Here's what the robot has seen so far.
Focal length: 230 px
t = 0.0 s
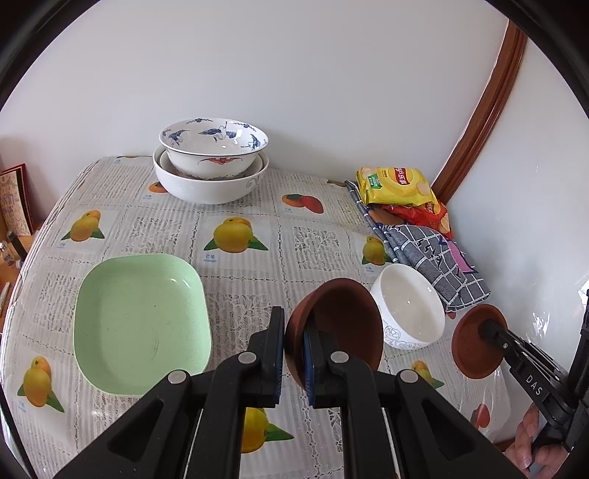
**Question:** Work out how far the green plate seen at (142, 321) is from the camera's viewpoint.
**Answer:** Roughly 0.189 m.

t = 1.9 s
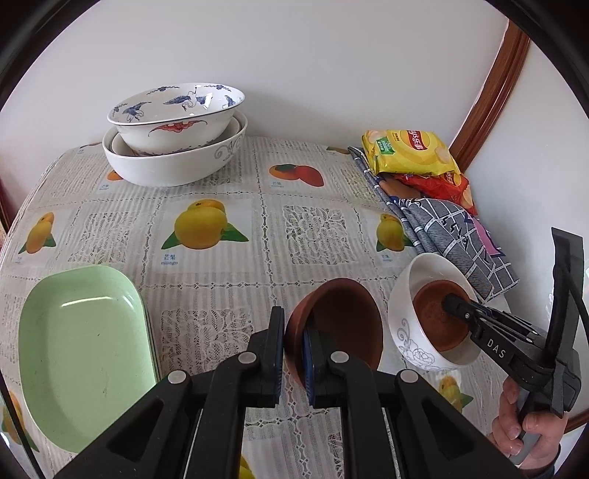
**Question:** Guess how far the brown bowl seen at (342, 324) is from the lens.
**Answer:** 0.130 m, roughly.

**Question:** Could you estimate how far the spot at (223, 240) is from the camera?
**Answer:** Somewhere near 0.222 m.

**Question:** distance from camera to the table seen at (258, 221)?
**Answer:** Around 0.246 m.

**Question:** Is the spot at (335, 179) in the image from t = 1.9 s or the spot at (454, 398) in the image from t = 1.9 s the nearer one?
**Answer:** That would be the spot at (454, 398) in the image from t = 1.9 s.

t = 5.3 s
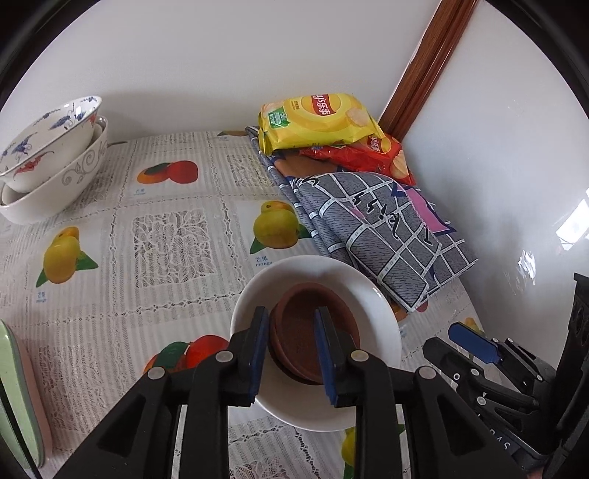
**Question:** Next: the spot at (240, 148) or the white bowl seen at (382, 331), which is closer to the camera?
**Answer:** The white bowl seen at (382, 331).

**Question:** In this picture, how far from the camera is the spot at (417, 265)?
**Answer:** About 0.251 m from the camera.

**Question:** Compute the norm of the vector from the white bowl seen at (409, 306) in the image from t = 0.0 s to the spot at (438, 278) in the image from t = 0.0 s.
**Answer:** 0.078 m or so.

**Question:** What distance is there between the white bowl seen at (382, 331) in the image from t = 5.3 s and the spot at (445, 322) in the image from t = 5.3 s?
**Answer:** Around 0.175 m, point to point.

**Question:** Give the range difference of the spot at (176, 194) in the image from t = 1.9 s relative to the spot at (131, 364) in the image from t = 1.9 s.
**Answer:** The spot at (176, 194) in the image from t = 1.9 s is 0.120 m farther back.

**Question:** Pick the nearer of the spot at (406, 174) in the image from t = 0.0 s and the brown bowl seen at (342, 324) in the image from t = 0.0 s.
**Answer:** The brown bowl seen at (342, 324) in the image from t = 0.0 s sits closer.

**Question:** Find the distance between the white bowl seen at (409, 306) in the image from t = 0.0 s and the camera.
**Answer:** Roughly 0.294 m from the viewpoint.

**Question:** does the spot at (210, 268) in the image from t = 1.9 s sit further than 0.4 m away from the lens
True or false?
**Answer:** false

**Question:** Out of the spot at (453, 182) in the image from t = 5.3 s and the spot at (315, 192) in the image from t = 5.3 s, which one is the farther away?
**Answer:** The spot at (453, 182) in the image from t = 5.3 s, by depth.

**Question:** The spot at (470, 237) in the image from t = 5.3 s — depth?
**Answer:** Somewhere near 0.386 m.

